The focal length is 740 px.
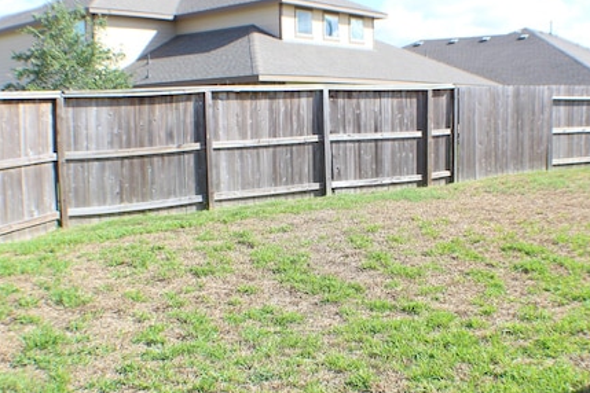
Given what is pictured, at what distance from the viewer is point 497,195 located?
37.7ft

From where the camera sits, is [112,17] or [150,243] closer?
[150,243]

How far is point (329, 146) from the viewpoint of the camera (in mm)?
12142

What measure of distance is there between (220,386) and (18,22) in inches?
1111

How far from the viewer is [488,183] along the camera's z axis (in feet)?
43.6

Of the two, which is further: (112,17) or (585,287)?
(112,17)

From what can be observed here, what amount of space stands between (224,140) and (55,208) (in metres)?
2.69

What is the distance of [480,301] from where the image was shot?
6324 mm

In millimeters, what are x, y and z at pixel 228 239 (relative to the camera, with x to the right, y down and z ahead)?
(-750, 494, 8472)

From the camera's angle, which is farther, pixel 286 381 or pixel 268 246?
pixel 268 246

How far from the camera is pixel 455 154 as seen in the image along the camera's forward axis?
45.5 feet

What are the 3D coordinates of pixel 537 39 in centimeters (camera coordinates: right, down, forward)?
(1111, -723, 3389)

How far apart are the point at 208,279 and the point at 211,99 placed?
14.7ft

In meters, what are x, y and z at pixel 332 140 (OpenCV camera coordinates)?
(0.61, -0.92, 12.21)

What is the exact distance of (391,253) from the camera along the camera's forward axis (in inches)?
305

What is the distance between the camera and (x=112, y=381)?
5.10m

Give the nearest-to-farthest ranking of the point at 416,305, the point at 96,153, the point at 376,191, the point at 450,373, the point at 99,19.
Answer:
the point at 450,373, the point at 416,305, the point at 96,153, the point at 376,191, the point at 99,19

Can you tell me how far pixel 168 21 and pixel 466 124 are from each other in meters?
17.9

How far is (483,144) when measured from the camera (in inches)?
570

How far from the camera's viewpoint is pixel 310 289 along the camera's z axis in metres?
6.75

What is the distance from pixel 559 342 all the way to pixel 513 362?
1.61 feet

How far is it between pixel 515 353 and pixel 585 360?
47cm

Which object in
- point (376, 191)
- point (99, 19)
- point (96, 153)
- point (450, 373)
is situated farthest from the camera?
point (99, 19)
